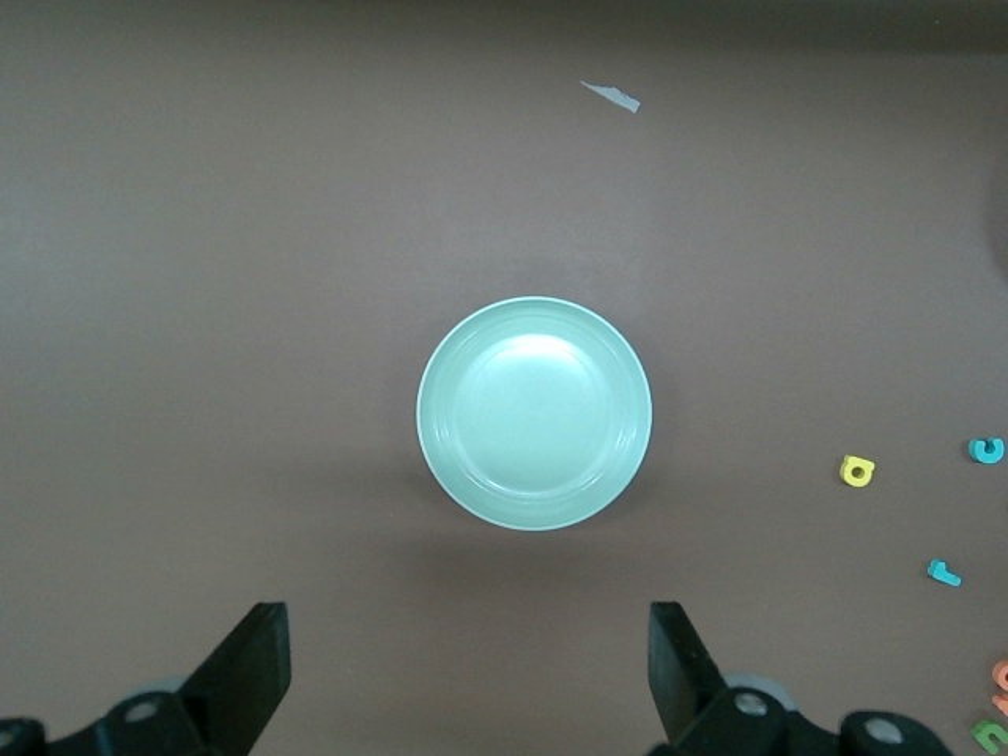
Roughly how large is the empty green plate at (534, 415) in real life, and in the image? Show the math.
Real size ≈ 19.9 cm
Edges: (416, 414), (652, 414)
Size in the image = 652 - 416 = 236 px
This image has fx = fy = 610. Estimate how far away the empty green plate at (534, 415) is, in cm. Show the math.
Distance = focal length · real size / size in the image = 610 · 19.9 / 236 = 51.4 cm
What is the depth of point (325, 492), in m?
0.549
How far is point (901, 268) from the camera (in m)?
0.524
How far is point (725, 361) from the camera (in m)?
0.533
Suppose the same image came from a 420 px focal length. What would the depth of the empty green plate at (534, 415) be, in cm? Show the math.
Distance = focal length · real size / size in the image = 420 · 19.9 / 236 = 35.4 cm
